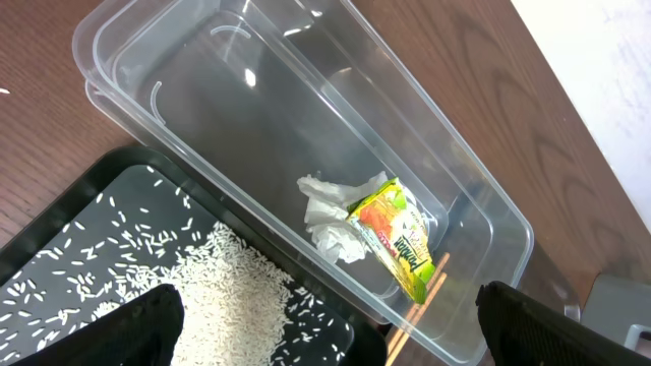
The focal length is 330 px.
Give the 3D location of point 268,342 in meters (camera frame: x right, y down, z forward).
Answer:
(-0.051, 0.134, 0.277)

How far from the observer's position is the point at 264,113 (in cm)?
27.6

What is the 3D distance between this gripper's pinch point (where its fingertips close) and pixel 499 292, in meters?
0.047

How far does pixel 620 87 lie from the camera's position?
43.6cm

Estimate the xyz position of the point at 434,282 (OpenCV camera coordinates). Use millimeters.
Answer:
(103, 96, 320)

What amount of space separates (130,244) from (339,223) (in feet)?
0.501

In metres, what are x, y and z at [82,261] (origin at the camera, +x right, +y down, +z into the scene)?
(-0.165, 0.053, 0.220)

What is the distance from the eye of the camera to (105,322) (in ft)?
0.224

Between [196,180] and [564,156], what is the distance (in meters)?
0.503

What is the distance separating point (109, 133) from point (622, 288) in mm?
684

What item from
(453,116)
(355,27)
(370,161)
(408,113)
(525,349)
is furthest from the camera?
(453,116)

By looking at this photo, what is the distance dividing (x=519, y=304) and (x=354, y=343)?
0.880 ft

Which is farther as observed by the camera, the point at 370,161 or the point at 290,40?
the point at 370,161

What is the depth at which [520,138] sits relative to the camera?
435 mm

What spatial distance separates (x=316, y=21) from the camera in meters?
0.245

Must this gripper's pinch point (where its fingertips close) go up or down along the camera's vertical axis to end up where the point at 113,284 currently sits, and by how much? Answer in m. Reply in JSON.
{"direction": "down", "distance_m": 0.036}

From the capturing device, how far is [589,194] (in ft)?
1.680

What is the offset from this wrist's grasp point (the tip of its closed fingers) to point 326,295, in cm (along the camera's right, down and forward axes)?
(-0.1, 6.8, 20.6)

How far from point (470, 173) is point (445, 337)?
0.131m

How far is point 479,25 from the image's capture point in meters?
0.402

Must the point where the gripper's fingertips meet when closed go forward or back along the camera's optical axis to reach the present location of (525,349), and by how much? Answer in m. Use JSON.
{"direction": "back", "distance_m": 0.019}

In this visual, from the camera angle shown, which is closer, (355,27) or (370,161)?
(355,27)

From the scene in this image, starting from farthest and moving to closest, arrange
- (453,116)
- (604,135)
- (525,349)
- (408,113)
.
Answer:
(604,135) → (453,116) → (408,113) → (525,349)

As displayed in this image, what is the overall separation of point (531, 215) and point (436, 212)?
184 mm

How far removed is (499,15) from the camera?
0.419 meters

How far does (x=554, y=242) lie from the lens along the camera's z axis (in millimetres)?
471

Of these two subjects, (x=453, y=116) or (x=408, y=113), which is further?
(x=453, y=116)
